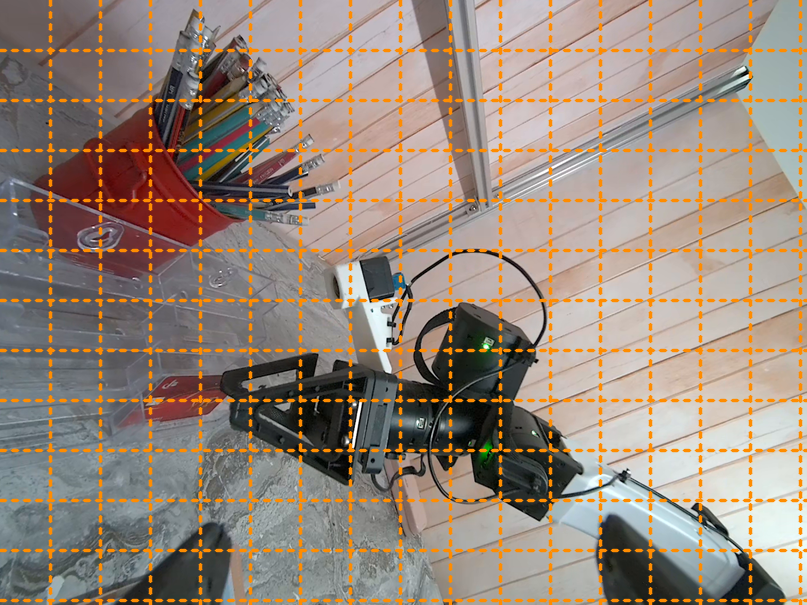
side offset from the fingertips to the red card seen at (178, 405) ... left: 183 millimeters
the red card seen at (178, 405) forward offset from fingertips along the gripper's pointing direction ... 184 millimeters
